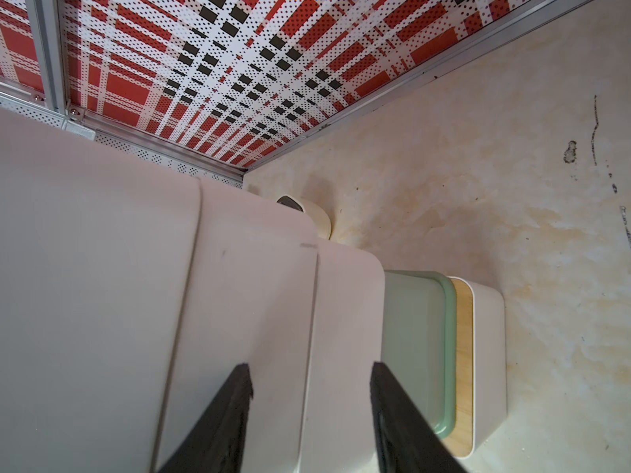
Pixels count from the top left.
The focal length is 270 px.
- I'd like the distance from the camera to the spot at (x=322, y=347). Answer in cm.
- Close to 13.1 cm.
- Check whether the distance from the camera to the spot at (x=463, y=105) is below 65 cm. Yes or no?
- yes
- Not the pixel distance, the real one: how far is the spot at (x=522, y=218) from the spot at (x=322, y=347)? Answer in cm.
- The distance is about 27.4 cm.
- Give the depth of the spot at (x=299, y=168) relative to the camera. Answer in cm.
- Depth: 61.1 cm.
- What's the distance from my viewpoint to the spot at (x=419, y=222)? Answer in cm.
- The camera is 37.1 cm from the spot at (x=419, y=222).
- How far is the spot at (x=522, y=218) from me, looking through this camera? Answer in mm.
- About 288 mm from the camera.
